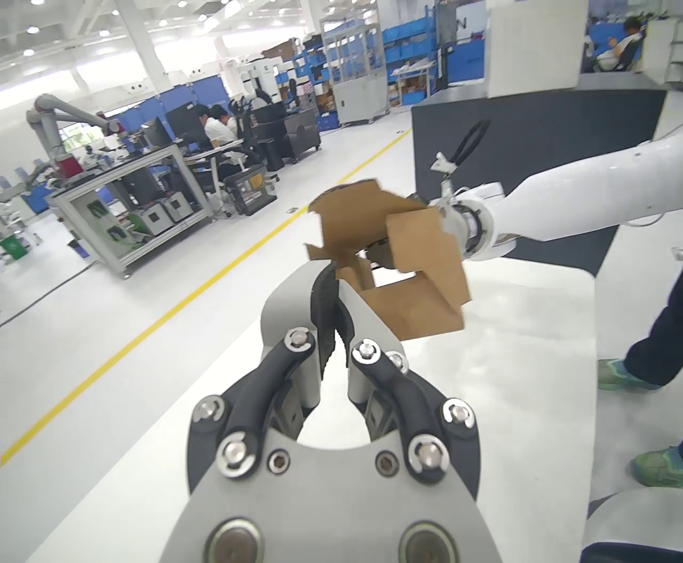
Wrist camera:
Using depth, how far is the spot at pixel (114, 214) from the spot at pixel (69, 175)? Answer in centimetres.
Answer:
roughly 66.1 centimetres
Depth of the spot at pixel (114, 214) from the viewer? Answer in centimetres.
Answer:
Maybe 279.1 centimetres.
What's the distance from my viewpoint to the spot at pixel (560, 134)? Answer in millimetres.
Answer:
Depth: 708 millimetres.
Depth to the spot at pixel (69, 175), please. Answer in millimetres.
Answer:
2164 millimetres, roughly.
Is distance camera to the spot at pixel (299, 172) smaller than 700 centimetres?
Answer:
Yep
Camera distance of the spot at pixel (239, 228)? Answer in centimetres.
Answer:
Roughly 269.7 centimetres from the viewpoint.
